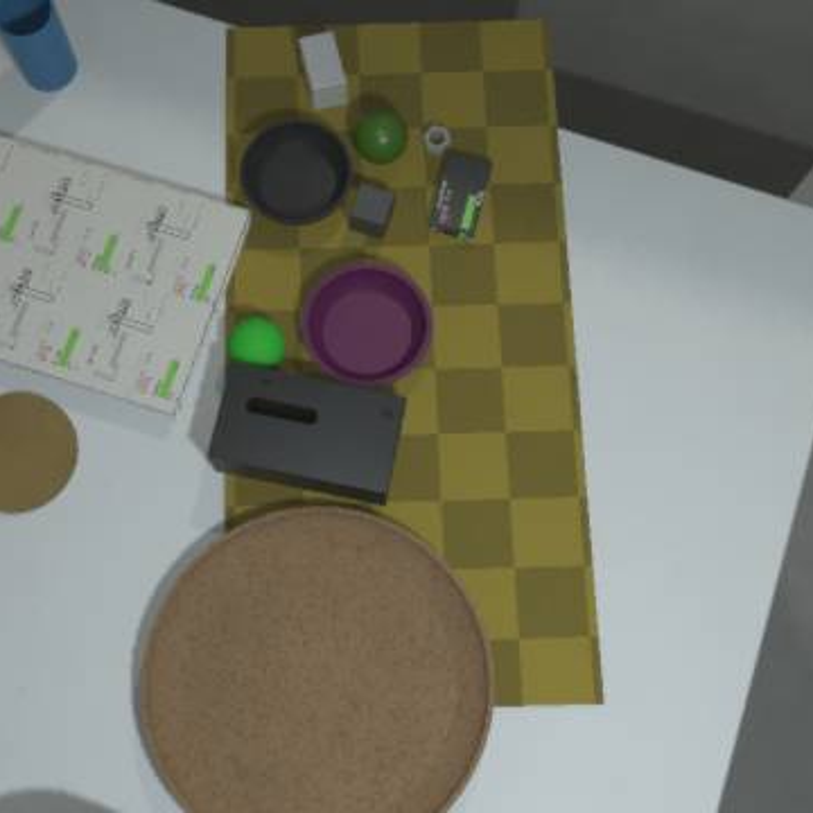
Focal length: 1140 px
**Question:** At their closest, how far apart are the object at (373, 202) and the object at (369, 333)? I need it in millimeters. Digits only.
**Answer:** 29

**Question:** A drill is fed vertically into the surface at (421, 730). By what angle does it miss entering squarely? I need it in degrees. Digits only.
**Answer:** 0

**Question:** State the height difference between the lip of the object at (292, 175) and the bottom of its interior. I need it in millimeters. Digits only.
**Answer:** 20

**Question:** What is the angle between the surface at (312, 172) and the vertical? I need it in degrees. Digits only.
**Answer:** 90

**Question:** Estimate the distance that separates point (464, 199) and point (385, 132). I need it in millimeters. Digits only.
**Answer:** 79

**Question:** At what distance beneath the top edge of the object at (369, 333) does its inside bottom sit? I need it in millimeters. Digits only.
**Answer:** 17

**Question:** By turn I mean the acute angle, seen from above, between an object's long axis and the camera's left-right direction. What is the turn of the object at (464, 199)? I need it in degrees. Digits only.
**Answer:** 76

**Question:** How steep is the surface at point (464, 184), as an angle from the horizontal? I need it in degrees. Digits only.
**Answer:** 0

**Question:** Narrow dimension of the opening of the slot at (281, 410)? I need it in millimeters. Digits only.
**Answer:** 12

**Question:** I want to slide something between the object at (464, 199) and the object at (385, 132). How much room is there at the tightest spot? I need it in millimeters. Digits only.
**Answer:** 33

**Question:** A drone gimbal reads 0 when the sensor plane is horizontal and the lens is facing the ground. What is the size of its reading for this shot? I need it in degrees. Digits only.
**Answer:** 15

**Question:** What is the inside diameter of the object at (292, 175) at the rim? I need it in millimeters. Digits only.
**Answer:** 80

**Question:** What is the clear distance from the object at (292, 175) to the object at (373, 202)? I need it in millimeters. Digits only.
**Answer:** 6

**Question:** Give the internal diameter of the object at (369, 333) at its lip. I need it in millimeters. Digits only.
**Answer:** 87

